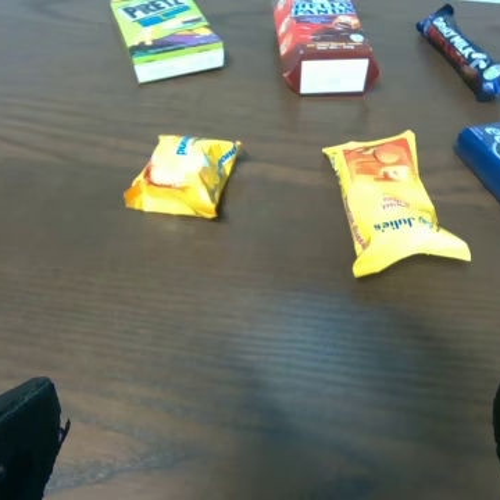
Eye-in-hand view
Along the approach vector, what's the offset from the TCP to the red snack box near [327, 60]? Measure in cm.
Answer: 31.7 centimetres forward.
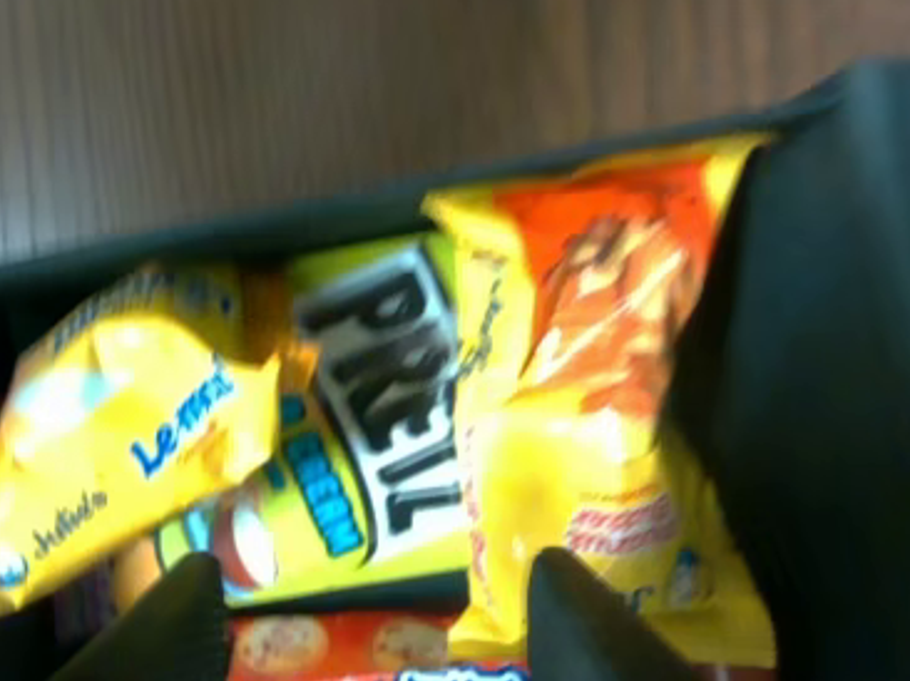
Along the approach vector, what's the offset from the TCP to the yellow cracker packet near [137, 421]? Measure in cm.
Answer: 4.7 centimetres forward.
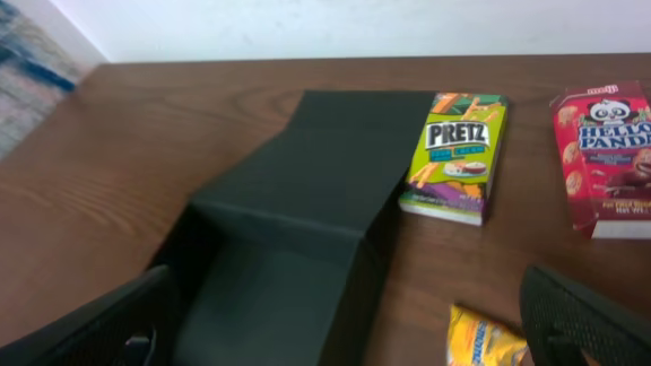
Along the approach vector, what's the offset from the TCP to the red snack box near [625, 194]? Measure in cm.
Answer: 17.0 centimetres forward.
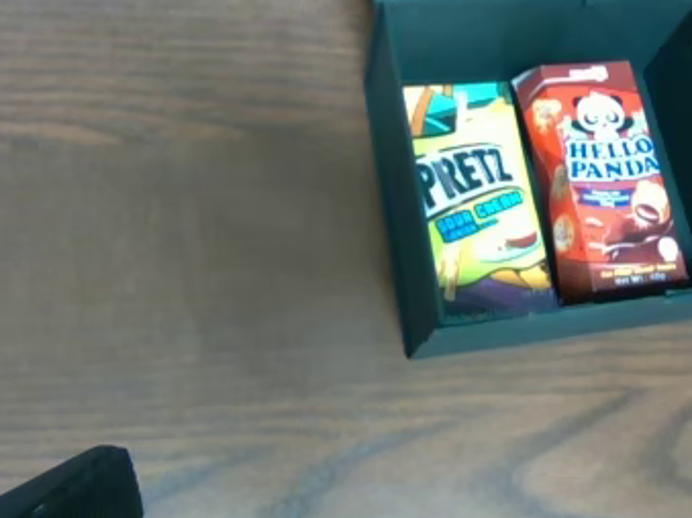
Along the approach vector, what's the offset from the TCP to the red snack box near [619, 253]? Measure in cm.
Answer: 25.4 centimetres forward.
